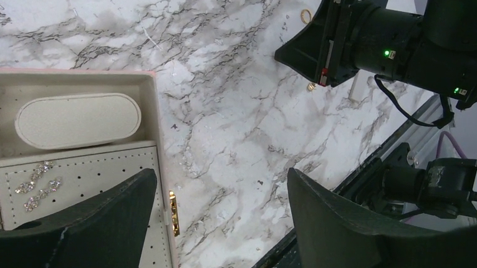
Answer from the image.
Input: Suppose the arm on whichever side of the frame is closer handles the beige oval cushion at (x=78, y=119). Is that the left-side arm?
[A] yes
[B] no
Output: A
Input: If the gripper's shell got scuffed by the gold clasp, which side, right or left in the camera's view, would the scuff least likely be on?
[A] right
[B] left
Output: A
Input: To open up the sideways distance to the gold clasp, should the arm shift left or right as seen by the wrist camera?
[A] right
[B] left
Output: A
